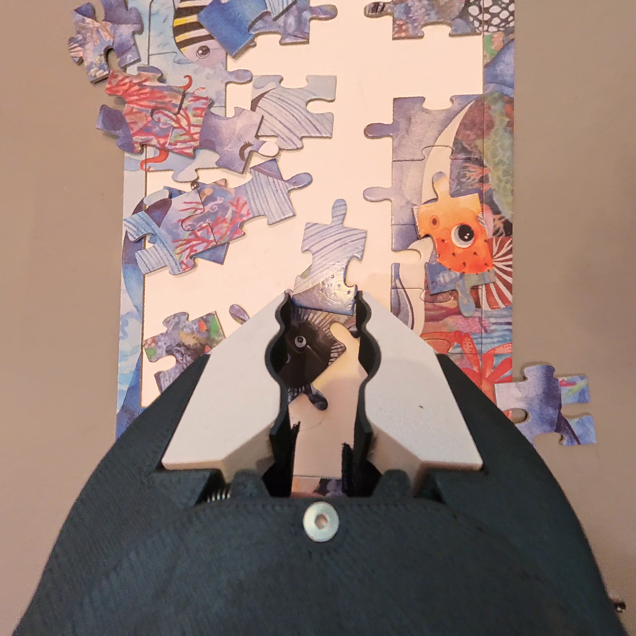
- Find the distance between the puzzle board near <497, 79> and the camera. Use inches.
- 6.0 inches
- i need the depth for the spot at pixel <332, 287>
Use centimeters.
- 15.5 centimeters
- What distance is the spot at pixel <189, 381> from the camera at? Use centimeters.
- 8.3 centimeters
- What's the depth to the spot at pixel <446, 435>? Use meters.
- 0.066 meters
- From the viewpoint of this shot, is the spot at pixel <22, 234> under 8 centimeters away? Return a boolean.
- false
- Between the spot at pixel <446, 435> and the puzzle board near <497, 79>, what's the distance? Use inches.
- 7.4 inches
